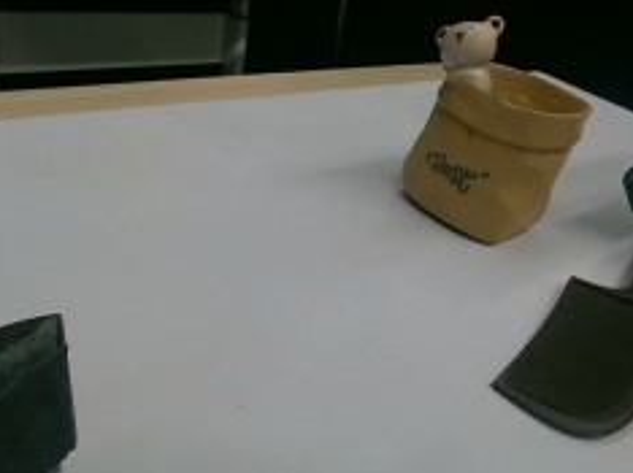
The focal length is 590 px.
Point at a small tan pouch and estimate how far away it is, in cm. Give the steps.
Location: (499, 139)
Endpoints: (428, 118), (554, 181)
Apparent span = sqrt((554 - 428)**2 + (181 - 118)**2) = 141 px
True span ~ 7.5 cm
Distance from the camera = focal length * true span / apparent span = 590 * 7.5 / 141 = 31.4 cm
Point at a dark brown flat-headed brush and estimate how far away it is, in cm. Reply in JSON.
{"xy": [574, 379], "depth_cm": 24.0}
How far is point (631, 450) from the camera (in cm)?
22.3
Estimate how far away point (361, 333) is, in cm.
24.9
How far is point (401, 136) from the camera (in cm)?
43.4
